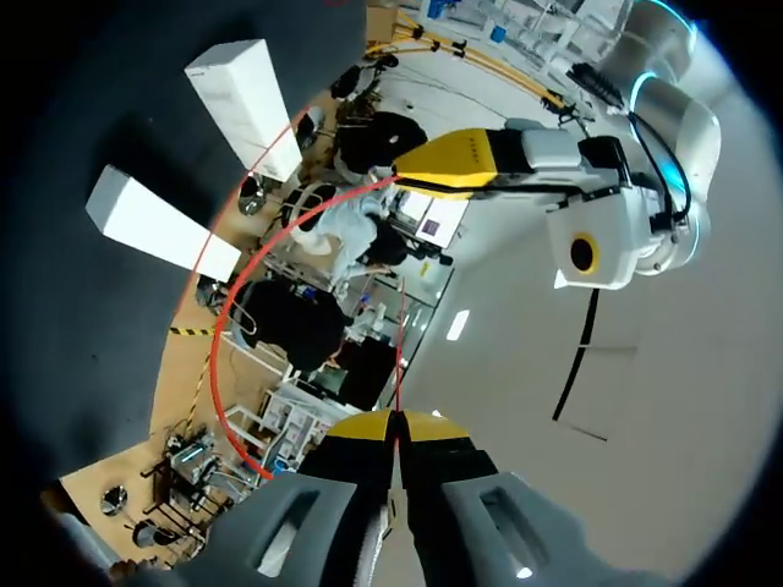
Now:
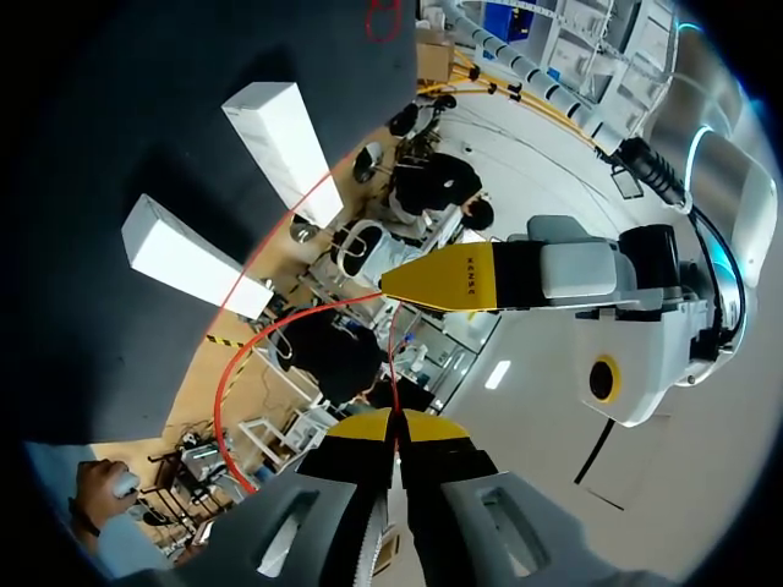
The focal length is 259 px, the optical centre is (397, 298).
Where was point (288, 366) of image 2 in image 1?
[254, 342]
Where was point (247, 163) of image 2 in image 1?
[207, 125]
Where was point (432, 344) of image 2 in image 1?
[389, 303]
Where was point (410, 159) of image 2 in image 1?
[353, 119]
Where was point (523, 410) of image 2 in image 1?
[488, 355]
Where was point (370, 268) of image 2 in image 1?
[325, 224]
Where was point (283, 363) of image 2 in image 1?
[249, 340]
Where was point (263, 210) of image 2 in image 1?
[223, 172]
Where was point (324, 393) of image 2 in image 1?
[294, 363]
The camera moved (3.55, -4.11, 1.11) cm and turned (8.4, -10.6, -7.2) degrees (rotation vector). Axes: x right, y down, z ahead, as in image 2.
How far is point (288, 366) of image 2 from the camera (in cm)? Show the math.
Match in image 1: (254, 342)
Lens distortion: too large to triangulate
Estimated depth ~ 137.4 cm
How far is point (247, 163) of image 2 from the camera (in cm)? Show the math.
Match in image 1: (207, 125)
Lens distortion: too large to triangulate
Estimated depth ~ 32.9 cm
